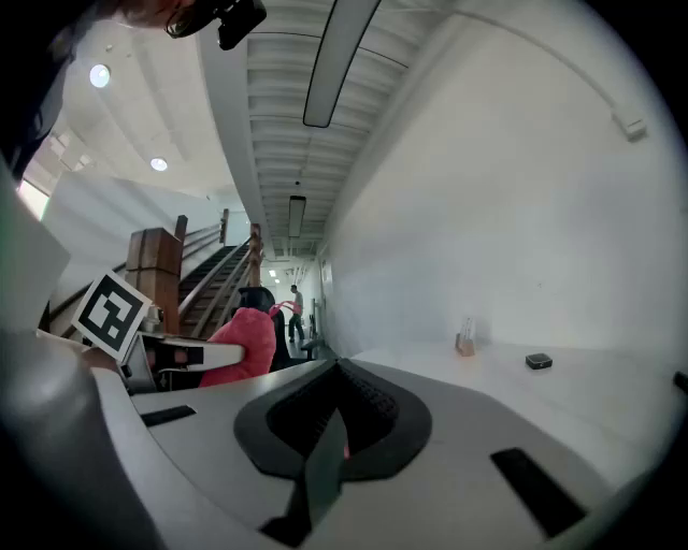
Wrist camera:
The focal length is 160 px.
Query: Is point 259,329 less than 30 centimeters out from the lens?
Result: yes
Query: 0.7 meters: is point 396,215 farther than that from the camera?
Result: yes
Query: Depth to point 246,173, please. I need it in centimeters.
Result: The depth is 134.6 centimeters.
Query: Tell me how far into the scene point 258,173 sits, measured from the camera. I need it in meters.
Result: That's 1.575 meters.
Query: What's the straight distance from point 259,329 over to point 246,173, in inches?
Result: Around 71.8 inches, point to point.
